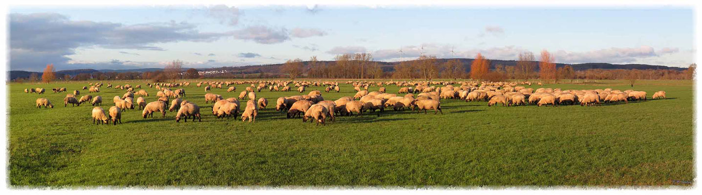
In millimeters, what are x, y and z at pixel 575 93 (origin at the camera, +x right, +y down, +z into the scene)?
(16084, -263, 28219)

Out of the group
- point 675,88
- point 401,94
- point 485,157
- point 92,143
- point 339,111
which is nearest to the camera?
point 485,157

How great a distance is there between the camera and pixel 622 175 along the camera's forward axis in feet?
28.6

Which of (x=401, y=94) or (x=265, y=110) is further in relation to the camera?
(x=401, y=94)

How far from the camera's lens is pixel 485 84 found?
6769 cm

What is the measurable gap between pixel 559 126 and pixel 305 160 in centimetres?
1098

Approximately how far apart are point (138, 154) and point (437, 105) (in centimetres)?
1463

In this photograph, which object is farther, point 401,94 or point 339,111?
point 401,94

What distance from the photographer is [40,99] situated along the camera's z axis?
2659 cm

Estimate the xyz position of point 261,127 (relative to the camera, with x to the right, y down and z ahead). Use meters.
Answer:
(-3.60, 1.22, 15.73)

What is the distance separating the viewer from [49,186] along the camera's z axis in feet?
27.4

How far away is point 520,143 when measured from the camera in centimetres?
1222

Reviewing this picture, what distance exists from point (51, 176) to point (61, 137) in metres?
5.65

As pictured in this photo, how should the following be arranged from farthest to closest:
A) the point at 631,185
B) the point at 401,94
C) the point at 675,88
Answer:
the point at 675,88, the point at 401,94, the point at 631,185

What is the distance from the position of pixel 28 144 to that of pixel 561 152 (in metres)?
16.1

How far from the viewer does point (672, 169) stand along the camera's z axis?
9.08 meters

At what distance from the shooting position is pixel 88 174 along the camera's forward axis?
358 inches

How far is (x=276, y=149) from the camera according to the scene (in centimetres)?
1150

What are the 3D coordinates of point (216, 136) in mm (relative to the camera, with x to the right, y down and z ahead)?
(-4731, 1363, 13805)

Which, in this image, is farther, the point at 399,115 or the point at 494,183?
the point at 399,115

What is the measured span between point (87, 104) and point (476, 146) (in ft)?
92.8

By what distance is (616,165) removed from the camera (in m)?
9.43

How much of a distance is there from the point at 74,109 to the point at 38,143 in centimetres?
1299
